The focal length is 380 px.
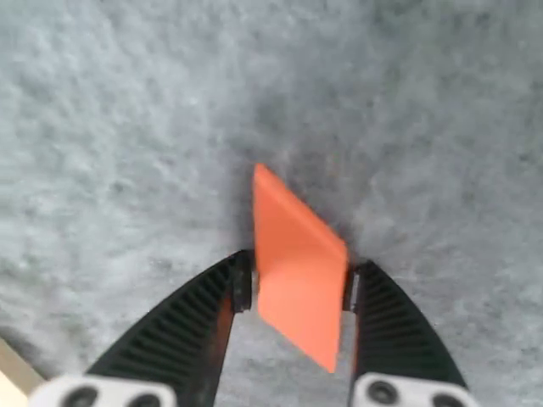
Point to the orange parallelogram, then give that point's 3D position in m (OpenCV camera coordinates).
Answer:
(297, 264), at (0.009, 0.018, 0.108)

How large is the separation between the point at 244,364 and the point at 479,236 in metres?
0.092

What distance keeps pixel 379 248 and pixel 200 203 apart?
5.3 centimetres

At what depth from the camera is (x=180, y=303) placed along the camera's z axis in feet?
0.321

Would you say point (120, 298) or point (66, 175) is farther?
point (120, 298)

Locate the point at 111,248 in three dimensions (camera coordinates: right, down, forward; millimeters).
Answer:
(-48, 16, 121)

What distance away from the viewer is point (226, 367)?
146 millimetres

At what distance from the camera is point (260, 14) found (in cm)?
8.3

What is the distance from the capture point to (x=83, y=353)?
0.148m

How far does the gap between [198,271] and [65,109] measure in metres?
0.060

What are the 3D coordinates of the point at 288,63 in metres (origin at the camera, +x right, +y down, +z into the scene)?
(0.005, -0.031, 0.088)

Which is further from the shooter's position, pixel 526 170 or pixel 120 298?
pixel 120 298

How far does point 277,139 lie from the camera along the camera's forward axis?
0.097 metres

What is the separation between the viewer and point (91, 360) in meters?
0.150

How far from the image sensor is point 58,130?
0.332ft

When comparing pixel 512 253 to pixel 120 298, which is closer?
pixel 512 253

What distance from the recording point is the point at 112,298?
0.132 metres

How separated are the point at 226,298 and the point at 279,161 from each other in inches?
1.57
